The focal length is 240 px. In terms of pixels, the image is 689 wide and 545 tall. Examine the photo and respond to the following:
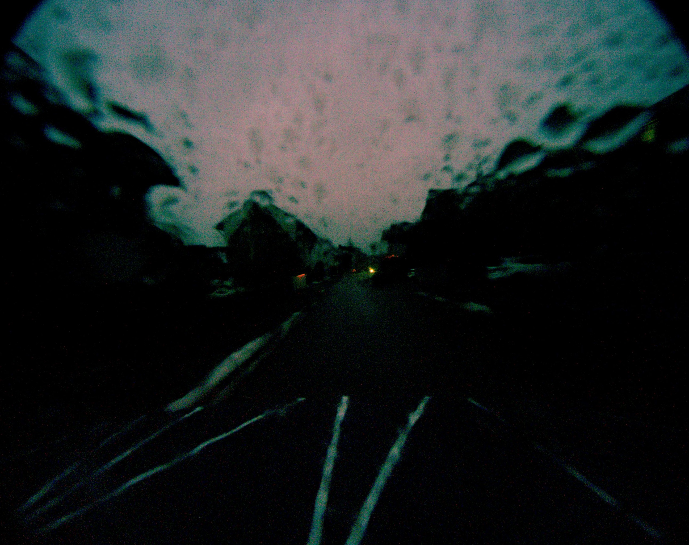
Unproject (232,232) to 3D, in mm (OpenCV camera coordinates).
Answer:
(-13329, -5002, 28500)

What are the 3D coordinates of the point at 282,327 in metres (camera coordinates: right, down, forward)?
(-1.83, 1.53, 7.06)

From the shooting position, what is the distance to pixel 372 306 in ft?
37.5

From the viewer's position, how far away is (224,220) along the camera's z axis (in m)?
28.2

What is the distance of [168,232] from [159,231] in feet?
0.99

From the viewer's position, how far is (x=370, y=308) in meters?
11.1

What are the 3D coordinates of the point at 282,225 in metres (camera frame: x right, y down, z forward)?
(-7.43, -5.85, 28.52)

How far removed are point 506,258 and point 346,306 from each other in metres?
11.7

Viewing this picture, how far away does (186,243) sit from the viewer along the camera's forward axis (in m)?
10.1

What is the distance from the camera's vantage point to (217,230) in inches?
1126

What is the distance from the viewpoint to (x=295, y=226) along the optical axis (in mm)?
28575

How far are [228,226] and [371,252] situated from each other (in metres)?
25.5

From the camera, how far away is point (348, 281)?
1495 inches

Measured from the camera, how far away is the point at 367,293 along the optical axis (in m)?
17.5

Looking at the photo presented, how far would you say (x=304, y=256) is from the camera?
1310 inches
